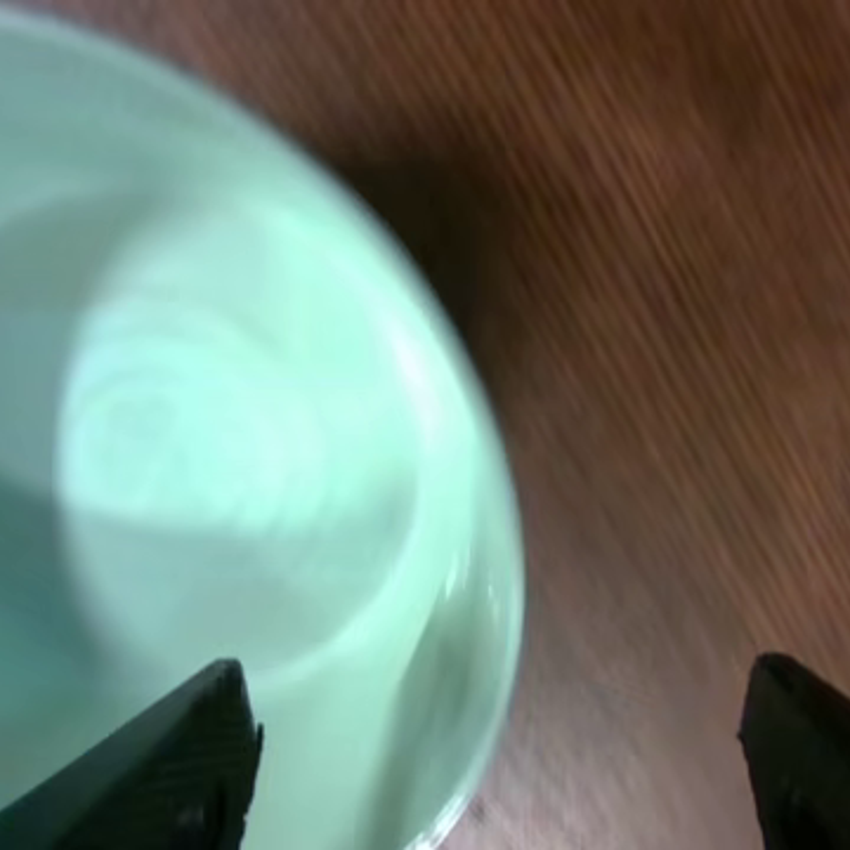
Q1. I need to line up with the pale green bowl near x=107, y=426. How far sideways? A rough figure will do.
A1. 7 cm to the left or so.

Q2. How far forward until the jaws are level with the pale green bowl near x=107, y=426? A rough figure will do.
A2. 4 cm along the approach axis.

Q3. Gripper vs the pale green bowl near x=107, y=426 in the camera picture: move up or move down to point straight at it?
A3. The gripper should go up.

